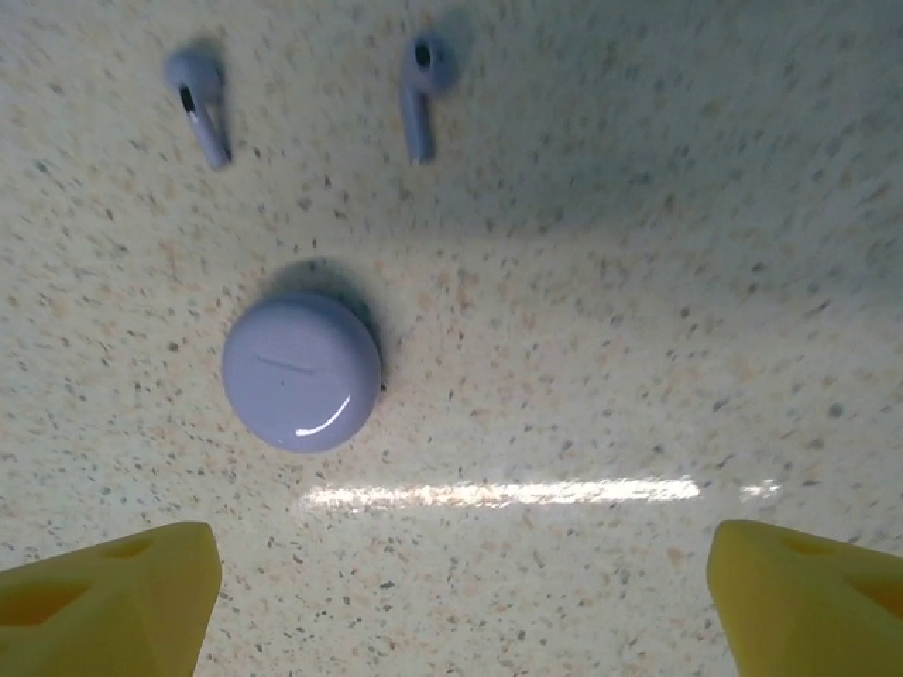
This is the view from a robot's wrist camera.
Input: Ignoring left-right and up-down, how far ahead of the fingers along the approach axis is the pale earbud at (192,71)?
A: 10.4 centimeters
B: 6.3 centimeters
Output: A: 10.4 centimeters
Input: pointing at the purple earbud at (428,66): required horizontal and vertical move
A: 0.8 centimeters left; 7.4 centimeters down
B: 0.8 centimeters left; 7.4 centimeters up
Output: B: 0.8 centimeters left; 7.4 centimeters up
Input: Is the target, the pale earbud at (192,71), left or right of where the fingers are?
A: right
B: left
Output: B: left
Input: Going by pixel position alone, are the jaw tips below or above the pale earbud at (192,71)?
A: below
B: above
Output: A: below
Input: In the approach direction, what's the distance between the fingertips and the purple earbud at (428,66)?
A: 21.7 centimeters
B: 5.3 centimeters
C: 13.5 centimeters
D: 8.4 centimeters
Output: D: 8.4 centimeters
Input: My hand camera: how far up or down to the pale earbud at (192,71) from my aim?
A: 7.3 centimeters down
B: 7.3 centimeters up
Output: B: 7.3 centimeters up
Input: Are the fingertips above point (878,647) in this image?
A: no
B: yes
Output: B: yes
